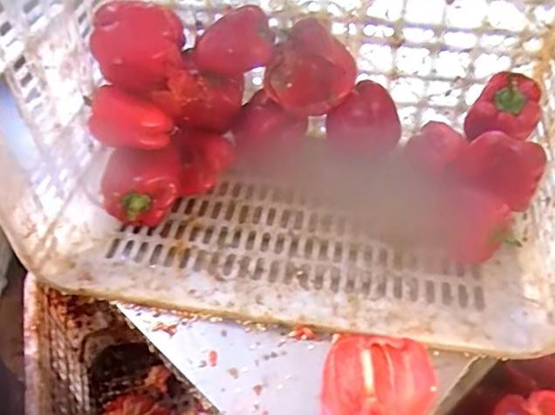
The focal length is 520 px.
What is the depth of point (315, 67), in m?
0.55
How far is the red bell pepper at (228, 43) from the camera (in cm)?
55.6
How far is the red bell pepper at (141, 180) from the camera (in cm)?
58.1
